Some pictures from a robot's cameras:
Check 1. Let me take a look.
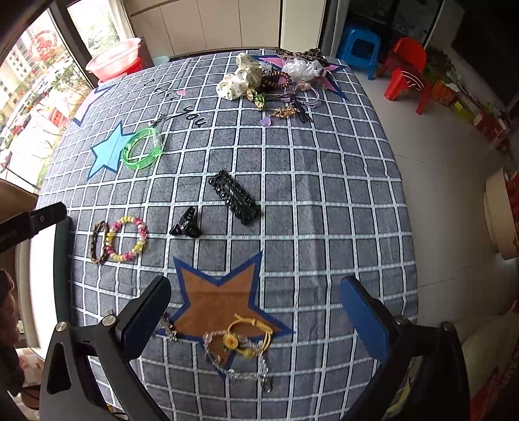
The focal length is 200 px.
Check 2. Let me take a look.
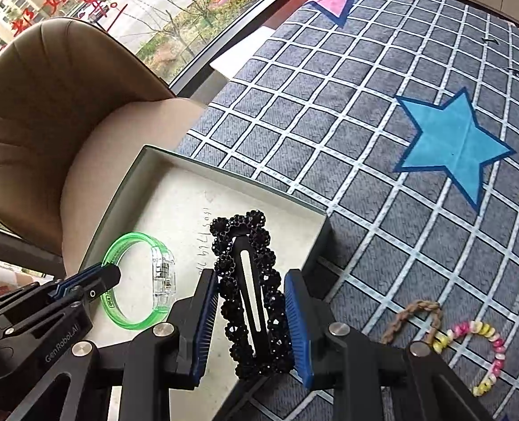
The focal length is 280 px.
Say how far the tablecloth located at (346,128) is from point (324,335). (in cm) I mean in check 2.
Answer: 21.4
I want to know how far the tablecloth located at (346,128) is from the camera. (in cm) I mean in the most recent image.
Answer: 24.3
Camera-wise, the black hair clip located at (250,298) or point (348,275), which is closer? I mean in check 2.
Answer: black hair clip located at (250,298)
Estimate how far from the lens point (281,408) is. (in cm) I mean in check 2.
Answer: 17.9
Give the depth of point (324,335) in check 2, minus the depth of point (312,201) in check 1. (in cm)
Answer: -17.3
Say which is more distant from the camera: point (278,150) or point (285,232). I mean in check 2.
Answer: point (278,150)
